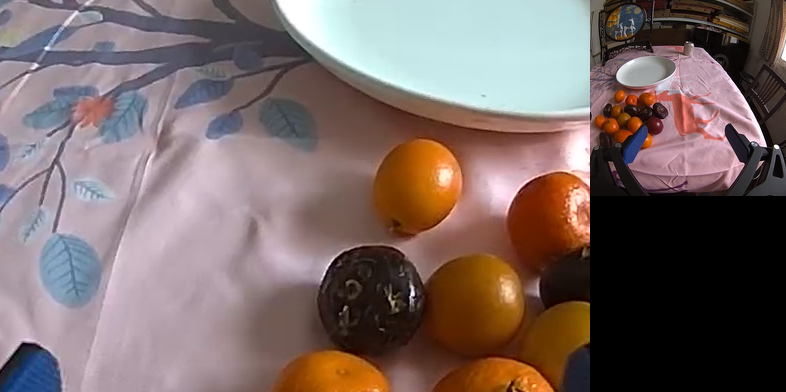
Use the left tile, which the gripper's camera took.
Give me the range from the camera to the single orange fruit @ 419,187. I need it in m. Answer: 0.24 meters from the camera.
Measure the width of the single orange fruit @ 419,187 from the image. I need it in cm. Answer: About 4 centimeters across.
